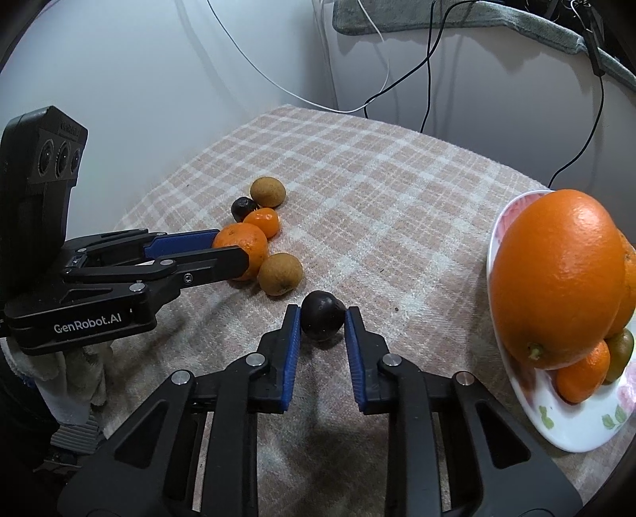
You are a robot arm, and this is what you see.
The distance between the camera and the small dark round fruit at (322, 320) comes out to 0.11 metres.
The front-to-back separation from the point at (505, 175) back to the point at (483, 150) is 0.14 metres.
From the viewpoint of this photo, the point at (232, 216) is 0.21 metres away.
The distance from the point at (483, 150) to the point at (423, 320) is 0.37 metres.
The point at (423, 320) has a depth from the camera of 0.13 metres.
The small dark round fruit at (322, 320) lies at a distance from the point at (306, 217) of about 0.10 metres.
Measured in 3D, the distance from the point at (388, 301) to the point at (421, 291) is 0.02 metres.
